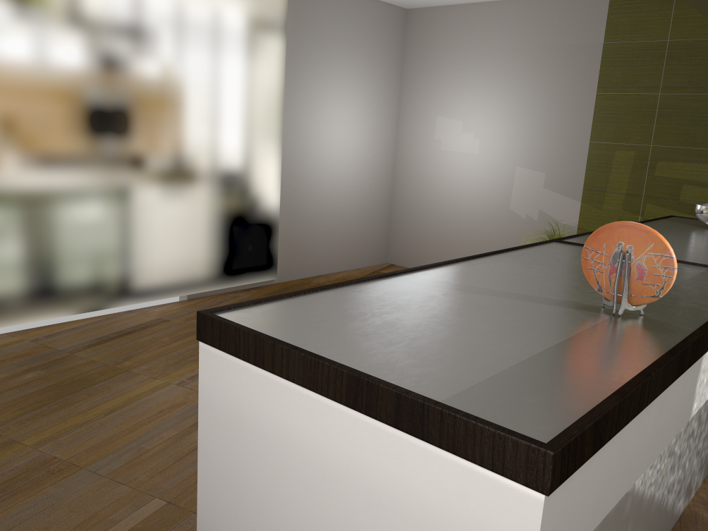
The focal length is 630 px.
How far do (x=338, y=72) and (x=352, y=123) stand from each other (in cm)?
53

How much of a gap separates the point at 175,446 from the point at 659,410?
2330 mm

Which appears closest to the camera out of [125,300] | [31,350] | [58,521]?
[58,521]

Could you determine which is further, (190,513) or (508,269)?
(190,513)

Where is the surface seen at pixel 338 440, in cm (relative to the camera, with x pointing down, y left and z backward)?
(25, 2, -91)

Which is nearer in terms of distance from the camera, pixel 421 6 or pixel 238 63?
pixel 238 63

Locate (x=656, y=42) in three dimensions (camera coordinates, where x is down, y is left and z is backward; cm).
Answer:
(-181, -245, -507)

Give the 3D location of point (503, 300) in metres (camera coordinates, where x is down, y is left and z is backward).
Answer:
(0.07, -0.32, -1.33)

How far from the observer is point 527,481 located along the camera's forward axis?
71 cm

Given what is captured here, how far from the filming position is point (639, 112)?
521 centimetres

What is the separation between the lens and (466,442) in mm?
755

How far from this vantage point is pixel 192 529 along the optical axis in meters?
2.29

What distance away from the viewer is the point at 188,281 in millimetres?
5153

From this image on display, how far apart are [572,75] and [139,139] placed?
12.2 feet

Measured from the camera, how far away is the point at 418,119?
6681 millimetres

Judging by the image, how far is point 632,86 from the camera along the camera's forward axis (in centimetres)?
523

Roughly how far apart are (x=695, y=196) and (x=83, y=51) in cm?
470

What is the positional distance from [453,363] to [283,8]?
5.06 meters

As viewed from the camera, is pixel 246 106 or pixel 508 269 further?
pixel 246 106

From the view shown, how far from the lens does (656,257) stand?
1.21 m

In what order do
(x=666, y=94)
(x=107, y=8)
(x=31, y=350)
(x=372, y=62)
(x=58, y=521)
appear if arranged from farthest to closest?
1. (x=372, y=62)
2. (x=666, y=94)
3. (x=107, y=8)
4. (x=31, y=350)
5. (x=58, y=521)

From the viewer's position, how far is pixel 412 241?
6921 mm

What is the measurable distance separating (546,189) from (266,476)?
529 cm
